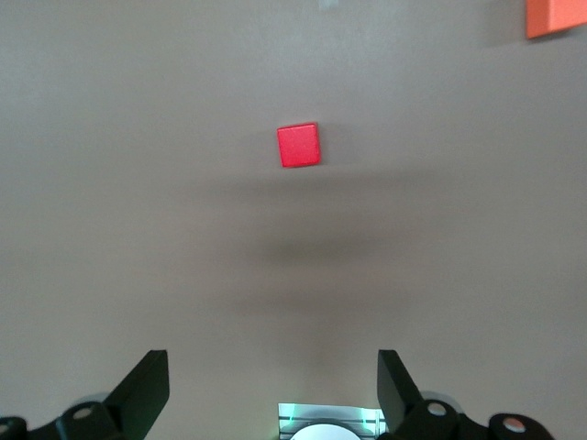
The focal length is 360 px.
> Before I do anything, I need to know how wide the red block located at (298, 141) is.
49 mm
